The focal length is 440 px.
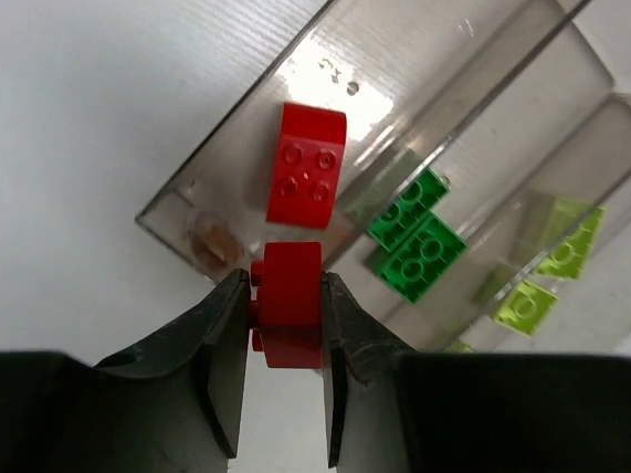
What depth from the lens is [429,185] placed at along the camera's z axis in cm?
23.9

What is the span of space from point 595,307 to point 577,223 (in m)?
0.084

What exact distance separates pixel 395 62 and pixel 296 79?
55mm

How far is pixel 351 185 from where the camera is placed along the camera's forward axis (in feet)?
0.825

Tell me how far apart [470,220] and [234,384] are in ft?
0.681

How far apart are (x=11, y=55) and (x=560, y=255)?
0.325m

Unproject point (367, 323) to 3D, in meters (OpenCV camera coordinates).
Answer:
(0.011, 0.019, 0.096)

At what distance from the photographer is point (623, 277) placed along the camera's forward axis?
0.990ft

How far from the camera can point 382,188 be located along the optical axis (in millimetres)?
213

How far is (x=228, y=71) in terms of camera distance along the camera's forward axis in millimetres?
230

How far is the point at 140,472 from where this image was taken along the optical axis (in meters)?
0.057

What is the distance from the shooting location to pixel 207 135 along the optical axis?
0.238m

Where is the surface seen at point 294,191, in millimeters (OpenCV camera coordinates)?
(-10, -22, 210)

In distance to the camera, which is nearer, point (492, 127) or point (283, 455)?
point (492, 127)

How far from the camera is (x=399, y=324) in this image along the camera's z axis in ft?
0.892

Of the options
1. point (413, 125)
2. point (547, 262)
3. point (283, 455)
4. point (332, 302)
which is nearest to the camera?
point (332, 302)

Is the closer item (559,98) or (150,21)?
(150,21)

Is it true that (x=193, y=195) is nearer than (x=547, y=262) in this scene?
Yes

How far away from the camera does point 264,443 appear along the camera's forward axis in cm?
30.6

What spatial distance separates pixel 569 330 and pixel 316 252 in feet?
0.685

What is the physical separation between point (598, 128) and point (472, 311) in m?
0.138

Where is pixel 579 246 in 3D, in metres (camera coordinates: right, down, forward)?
(0.158, 0.006, 0.262)

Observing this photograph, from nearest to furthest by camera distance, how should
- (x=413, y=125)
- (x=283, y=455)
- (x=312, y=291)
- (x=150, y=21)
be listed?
(x=312, y=291)
(x=150, y=21)
(x=413, y=125)
(x=283, y=455)
